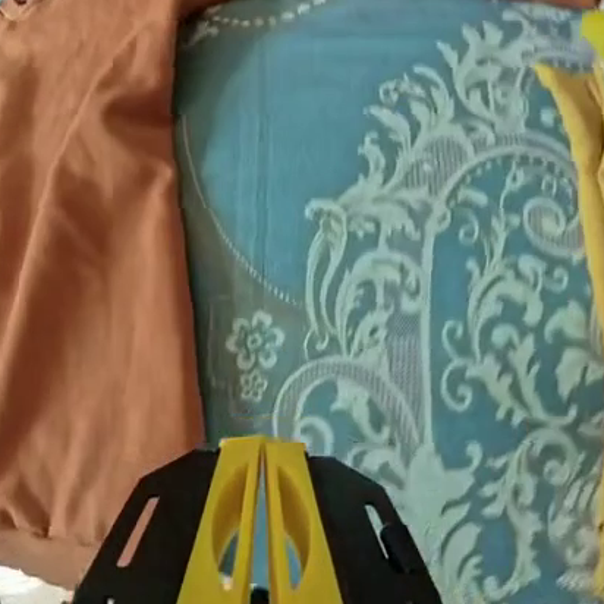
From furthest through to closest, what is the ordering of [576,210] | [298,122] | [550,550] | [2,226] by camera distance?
[2,226], [298,122], [576,210], [550,550]

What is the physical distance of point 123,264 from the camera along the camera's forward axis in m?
0.36

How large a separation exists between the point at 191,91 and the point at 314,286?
0.813 feet

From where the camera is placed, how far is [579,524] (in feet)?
0.71

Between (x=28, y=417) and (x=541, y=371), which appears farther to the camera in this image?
(x=28, y=417)

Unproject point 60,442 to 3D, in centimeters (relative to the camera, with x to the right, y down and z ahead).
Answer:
(-23.5, 12.1, 33.8)

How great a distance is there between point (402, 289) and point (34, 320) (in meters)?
0.34

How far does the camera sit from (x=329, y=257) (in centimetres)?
31.6

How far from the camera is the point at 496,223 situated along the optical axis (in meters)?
0.28

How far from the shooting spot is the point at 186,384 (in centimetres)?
30.4

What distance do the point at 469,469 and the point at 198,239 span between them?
0.28m

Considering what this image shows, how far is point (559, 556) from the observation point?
0.696 ft

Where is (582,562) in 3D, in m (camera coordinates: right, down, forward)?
(0.201, 0.154, 0.206)

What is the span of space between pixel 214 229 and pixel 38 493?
31.5 centimetres

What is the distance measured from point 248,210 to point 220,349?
117mm

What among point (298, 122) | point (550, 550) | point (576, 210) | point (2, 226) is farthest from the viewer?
point (2, 226)

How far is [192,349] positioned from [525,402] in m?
0.25

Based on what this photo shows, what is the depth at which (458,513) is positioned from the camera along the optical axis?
24.0 centimetres

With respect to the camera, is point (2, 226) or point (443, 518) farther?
point (2, 226)

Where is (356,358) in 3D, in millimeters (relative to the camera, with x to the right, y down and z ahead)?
(39, 38, 291)

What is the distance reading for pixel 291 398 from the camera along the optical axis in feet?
0.98

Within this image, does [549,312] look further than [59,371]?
No

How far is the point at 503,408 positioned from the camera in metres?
0.25
